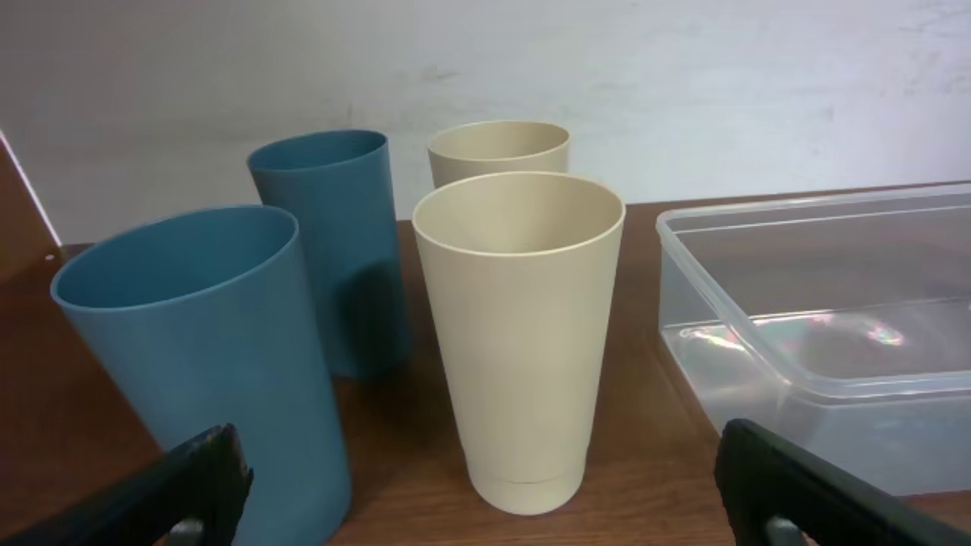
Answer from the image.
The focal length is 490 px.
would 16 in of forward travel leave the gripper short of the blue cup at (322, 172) Nope.
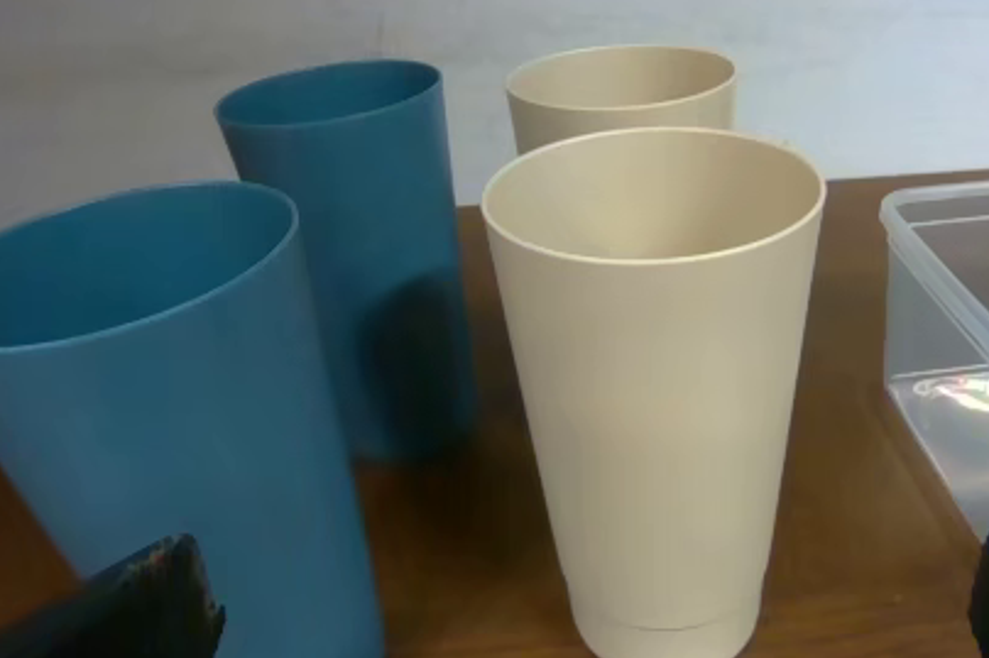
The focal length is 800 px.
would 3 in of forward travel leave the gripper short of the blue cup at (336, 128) Yep.
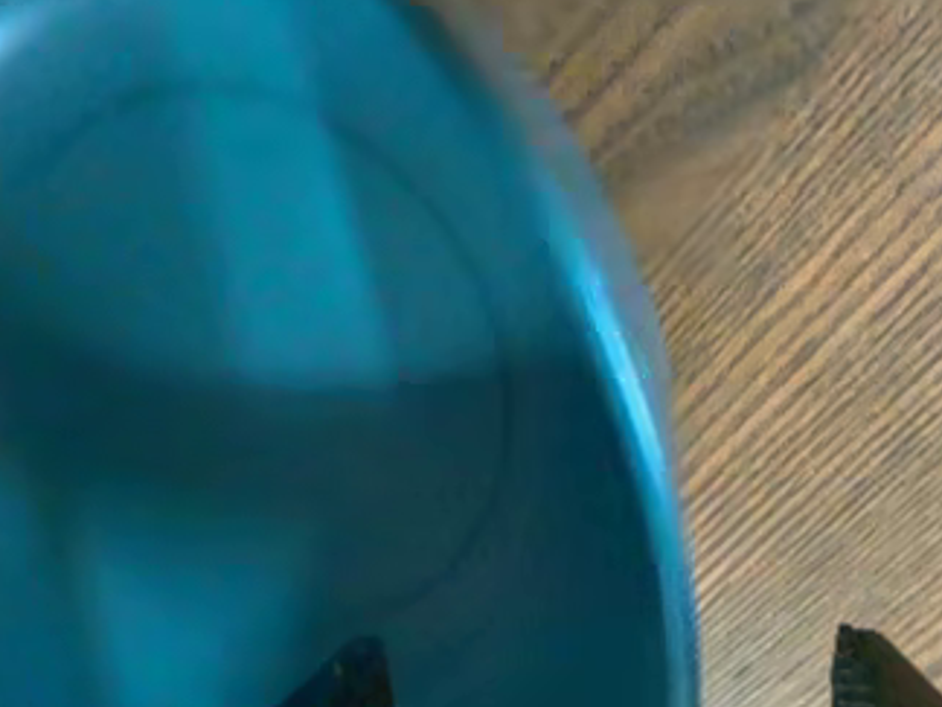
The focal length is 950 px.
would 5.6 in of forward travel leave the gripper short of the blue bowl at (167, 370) Nope.
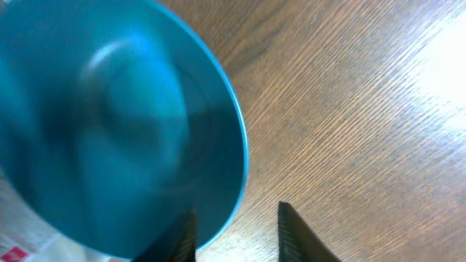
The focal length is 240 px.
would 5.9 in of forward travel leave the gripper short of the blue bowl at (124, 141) Nope.
